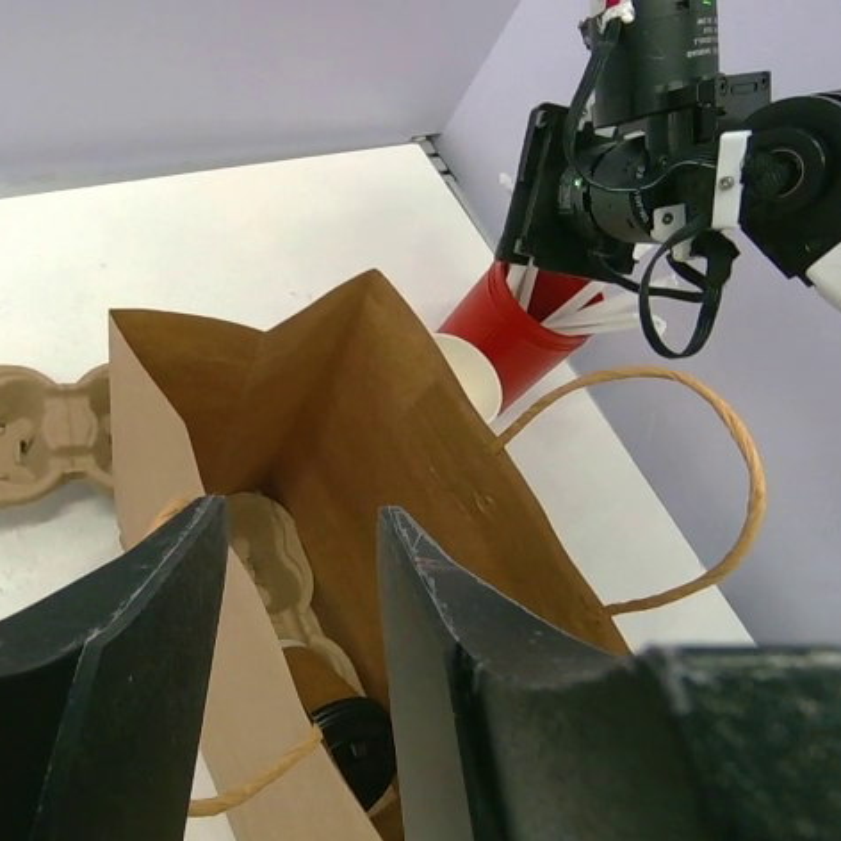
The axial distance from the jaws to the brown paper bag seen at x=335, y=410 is 18 centimetres.
